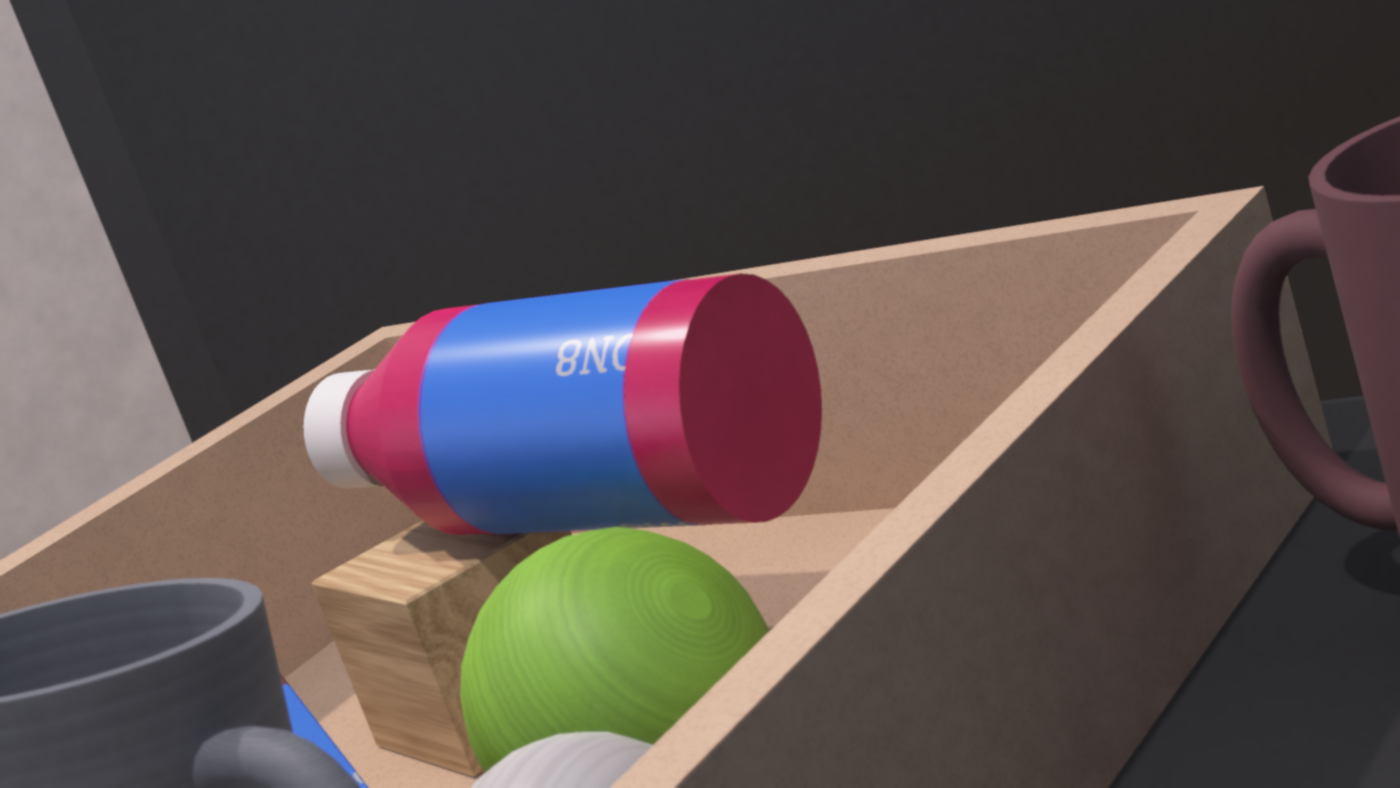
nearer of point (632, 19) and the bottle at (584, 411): The bottle at (584, 411).
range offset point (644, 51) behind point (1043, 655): 0.566 m.
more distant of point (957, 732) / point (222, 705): Point (957, 732).
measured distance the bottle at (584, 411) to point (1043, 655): 0.122 m.
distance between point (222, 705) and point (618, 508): 0.170 m.
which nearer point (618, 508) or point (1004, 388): Point (618, 508).
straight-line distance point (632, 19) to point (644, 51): 0.015 m.
